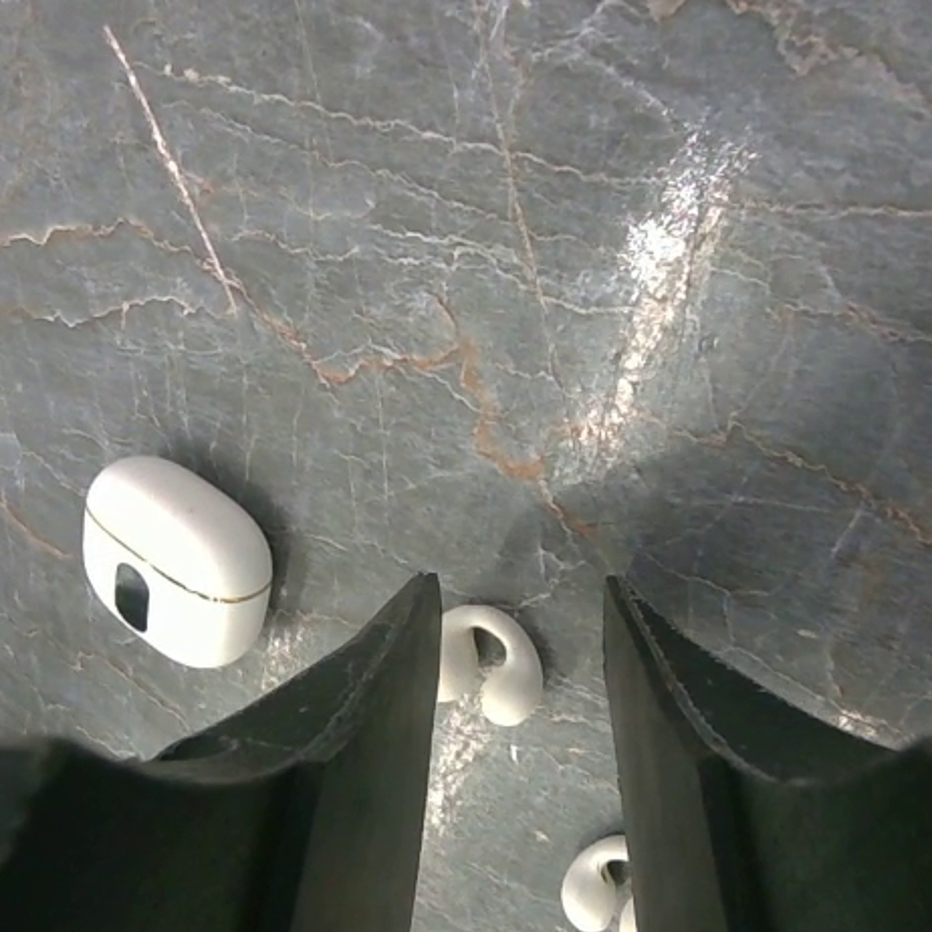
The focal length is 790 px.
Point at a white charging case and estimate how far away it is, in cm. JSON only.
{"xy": [176, 553], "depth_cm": 17.8}
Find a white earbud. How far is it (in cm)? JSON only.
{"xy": [511, 690], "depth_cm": 16.0}
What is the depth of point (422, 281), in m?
0.154
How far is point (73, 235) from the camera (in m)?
0.199
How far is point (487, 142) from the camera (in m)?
0.140
